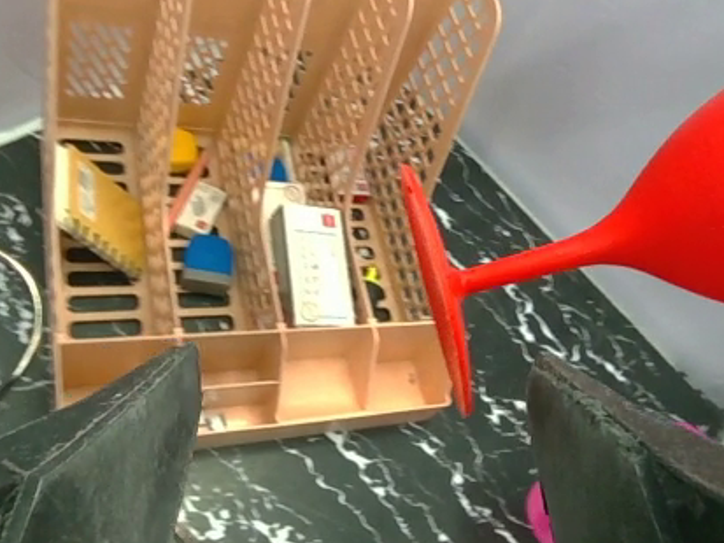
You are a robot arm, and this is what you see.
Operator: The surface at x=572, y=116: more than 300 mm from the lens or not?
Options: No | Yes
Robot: Yes
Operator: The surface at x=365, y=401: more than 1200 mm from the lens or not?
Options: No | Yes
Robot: No
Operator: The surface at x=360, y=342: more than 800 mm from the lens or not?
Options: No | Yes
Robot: No
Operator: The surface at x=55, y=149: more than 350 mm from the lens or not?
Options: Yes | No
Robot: Yes
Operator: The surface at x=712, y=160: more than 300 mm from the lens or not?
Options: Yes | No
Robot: No
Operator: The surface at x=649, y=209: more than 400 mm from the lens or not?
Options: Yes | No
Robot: No
